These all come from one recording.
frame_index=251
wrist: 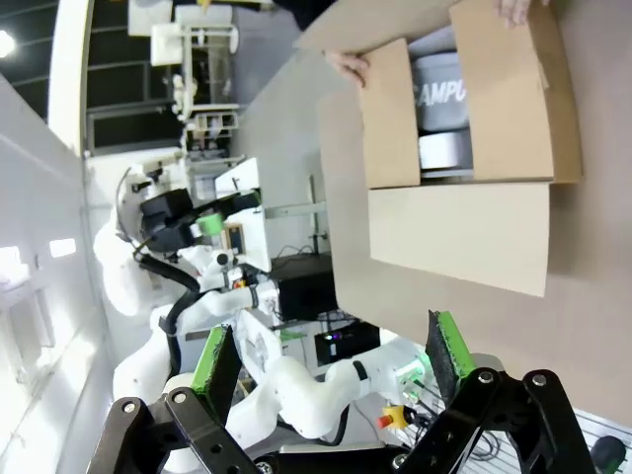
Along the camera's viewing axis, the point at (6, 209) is 85.5 inches out.
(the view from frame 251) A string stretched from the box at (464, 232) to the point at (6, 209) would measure 128.9 inches.
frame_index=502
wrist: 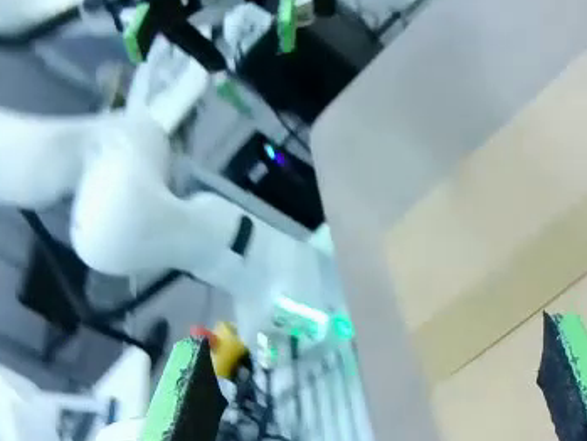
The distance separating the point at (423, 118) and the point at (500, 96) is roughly 4.3 inches.
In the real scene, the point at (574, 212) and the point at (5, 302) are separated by 126.3 inches, point to point.
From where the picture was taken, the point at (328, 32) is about 72.6 inches away.
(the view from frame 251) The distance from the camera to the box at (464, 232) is 17.4 inches.
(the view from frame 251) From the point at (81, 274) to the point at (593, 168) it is 192.6 inches.
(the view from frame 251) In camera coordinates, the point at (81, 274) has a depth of 153.2 inches.
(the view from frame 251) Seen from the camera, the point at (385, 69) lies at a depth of 20.8 inches.
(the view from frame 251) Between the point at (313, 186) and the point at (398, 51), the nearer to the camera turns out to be the point at (398, 51).
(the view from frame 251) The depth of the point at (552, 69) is 12.3 inches.
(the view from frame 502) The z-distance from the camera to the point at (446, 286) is 15.3 inches.
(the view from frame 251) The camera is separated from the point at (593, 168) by 13.5 inches.
